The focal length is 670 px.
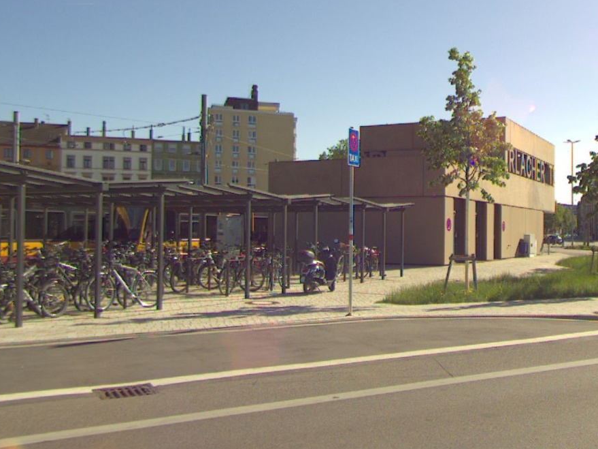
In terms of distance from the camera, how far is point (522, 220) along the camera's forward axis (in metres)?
39.2

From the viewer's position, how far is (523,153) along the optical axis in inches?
1558

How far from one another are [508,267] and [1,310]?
18729 mm

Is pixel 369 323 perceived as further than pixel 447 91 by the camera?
No

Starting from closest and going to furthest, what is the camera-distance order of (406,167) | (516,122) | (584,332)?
1. (584,332)
2. (406,167)
3. (516,122)

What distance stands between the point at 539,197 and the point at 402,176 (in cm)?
1784

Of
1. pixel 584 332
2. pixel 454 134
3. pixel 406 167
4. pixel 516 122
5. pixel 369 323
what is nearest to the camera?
pixel 584 332

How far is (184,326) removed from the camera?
10397 mm

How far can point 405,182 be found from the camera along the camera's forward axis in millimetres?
28751

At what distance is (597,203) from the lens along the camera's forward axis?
23486 millimetres

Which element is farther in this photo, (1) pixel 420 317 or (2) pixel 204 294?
(2) pixel 204 294

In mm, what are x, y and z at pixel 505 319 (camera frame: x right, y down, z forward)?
(3334, 1495, 10515)

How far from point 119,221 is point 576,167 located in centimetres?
2044

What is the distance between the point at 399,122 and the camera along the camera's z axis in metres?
38.8

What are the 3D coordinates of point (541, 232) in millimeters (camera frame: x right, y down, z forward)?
(16325, 545, 43209)

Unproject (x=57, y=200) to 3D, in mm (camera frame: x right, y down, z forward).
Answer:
(-7233, -705, 22002)

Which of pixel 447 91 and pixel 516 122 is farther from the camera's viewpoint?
pixel 516 122

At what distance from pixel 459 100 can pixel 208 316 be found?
843 centimetres

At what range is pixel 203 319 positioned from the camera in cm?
1091

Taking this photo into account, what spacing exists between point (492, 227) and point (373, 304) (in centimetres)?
2341

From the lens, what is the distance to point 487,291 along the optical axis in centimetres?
1526

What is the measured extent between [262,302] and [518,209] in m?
27.7

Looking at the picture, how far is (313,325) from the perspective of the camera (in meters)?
10.4
